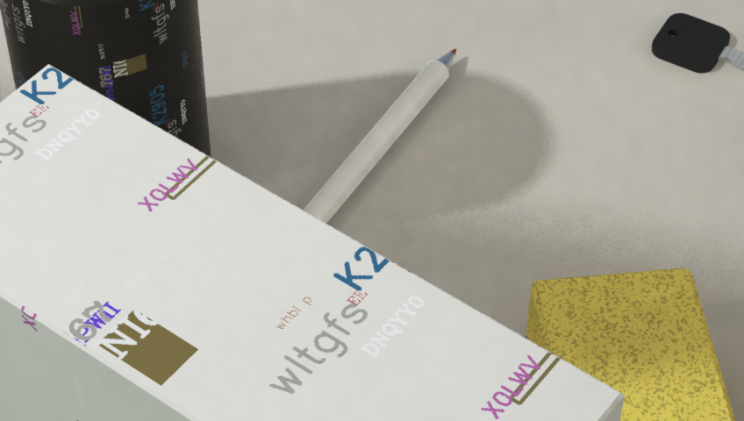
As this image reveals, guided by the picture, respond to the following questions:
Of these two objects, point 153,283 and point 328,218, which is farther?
point 328,218

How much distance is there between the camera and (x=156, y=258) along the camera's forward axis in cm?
43.1

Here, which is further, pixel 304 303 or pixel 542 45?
pixel 542 45

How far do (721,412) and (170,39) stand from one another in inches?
8.91

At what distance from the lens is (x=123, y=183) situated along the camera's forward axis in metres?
0.446

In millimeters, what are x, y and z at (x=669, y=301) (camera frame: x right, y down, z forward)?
(102, 31, 646)

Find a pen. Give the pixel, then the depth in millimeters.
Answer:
(380, 139), 734 millimeters

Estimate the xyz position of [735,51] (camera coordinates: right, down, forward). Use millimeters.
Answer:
(151, -66, 778)

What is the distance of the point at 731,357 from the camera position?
0.676 meters

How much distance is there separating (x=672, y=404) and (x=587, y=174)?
0.467ft

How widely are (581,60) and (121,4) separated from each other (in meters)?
0.228

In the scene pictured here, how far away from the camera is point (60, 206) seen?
441mm

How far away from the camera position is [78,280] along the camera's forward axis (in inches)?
16.78

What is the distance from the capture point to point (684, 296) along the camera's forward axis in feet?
2.125

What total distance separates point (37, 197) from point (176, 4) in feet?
0.702

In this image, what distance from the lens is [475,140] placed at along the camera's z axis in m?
0.747

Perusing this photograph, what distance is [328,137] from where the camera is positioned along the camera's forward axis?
74.8 centimetres

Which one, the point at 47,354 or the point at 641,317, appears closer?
the point at 47,354
